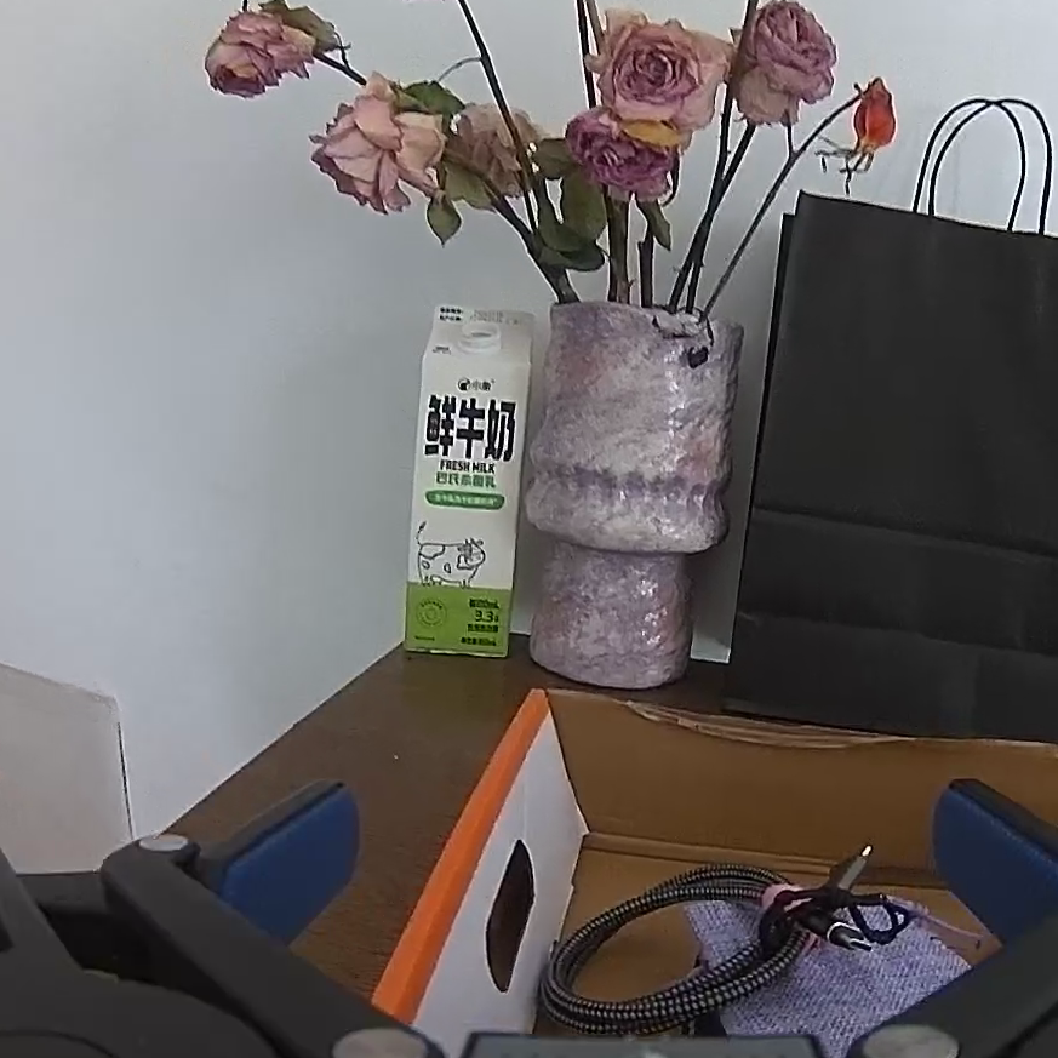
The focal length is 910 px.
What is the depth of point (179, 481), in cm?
71.9
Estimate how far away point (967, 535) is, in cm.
53.5
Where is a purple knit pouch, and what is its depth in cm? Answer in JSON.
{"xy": [827, 979], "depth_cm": 25.4}
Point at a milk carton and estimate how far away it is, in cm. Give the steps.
Pixel: (465, 493)
Edge pixels: (456, 655), (481, 309)
Apparent size = √((481 − 456)² + (655 − 309)²) = 347 px
Physical size ≈ 23.6 cm
Distance from the camera = focal length × physical size / apparent size = 910 × 23.6 / 347 = 61.9 cm
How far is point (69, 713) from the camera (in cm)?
78.7
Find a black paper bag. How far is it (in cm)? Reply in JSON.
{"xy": [954, 481], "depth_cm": 53.2}
